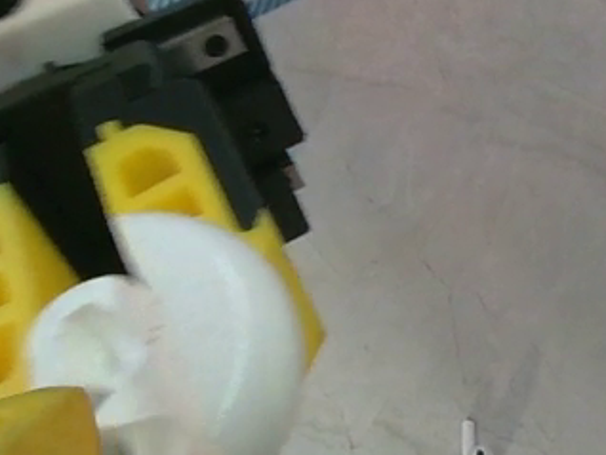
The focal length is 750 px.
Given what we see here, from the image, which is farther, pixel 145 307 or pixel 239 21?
pixel 239 21

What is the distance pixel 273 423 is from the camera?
109 mm

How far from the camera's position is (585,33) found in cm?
51.8

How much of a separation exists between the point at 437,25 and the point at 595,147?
190 millimetres

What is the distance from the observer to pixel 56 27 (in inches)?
6.89

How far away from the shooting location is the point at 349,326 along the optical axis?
0.449 metres

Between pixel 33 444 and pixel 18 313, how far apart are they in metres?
0.053

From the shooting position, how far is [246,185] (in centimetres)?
14.0

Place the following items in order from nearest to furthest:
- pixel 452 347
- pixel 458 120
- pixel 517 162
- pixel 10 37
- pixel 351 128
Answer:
1. pixel 10 37
2. pixel 452 347
3. pixel 517 162
4. pixel 458 120
5. pixel 351 128

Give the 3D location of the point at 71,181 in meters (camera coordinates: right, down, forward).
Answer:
(-0.051, -0.011, 0.177)

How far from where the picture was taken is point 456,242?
0.454 meters

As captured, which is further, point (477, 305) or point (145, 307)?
point (477, 305)

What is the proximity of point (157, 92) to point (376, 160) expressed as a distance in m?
0.377

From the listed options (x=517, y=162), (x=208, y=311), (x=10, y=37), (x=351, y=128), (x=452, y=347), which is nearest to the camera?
(x=208, y=311)

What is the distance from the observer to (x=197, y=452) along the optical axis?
0.108m

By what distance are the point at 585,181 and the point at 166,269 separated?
0.379 m

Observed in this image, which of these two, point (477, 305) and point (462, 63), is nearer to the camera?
point (477, 305)

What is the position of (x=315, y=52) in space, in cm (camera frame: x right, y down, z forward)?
(1.1, -14.8, 62.5)

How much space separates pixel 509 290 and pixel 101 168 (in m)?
0.317

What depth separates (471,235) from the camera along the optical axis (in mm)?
452

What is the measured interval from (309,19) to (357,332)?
0.327 meters

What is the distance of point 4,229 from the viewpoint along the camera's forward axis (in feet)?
0.475

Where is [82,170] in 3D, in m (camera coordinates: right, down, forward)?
(-0.049, -0.013, 0.176)
